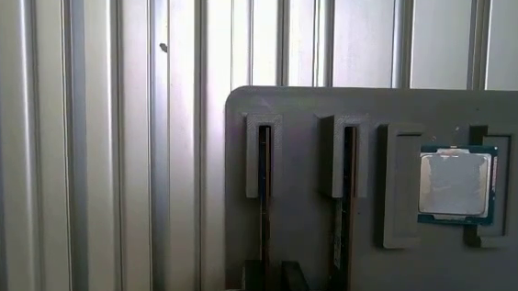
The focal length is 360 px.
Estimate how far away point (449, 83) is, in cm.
18.0
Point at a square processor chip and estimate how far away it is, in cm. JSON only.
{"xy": [458, 181], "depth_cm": 16.8}
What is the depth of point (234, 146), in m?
0.17
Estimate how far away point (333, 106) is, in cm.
16.9
